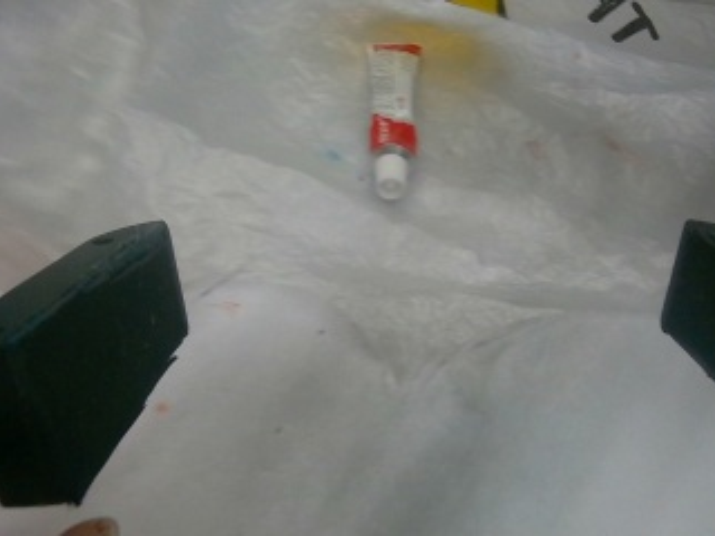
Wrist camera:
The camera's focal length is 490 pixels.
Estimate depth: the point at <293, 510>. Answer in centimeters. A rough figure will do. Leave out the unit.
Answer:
15
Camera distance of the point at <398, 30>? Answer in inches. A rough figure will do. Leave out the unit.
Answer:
12
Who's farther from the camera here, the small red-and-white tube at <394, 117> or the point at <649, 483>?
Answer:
small red-and-white tube at <394, 117>
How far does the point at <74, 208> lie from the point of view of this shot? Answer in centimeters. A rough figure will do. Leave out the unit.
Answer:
22
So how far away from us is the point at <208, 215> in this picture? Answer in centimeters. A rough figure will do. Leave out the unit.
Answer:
22
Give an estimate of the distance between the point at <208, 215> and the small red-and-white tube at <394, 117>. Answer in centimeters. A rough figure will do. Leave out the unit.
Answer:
10
